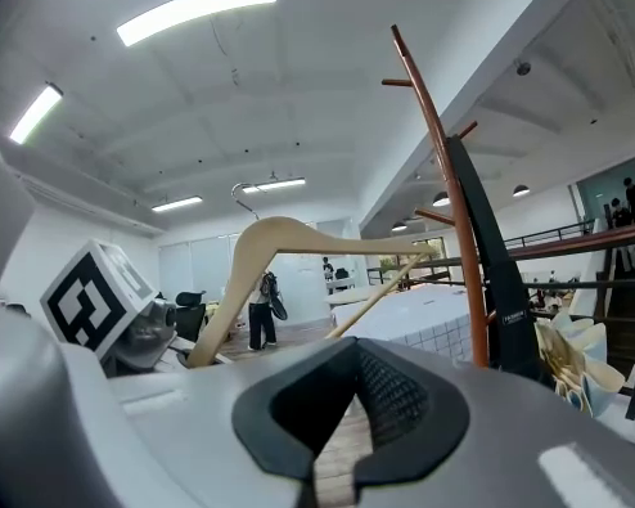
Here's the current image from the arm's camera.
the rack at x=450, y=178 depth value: 11.8 inches
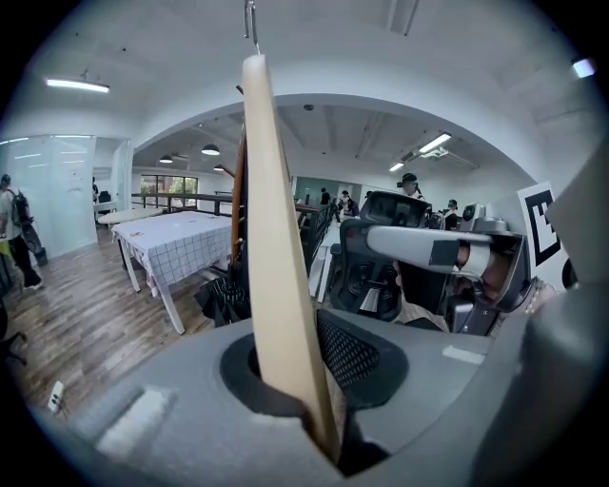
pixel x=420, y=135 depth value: 98.8 inches
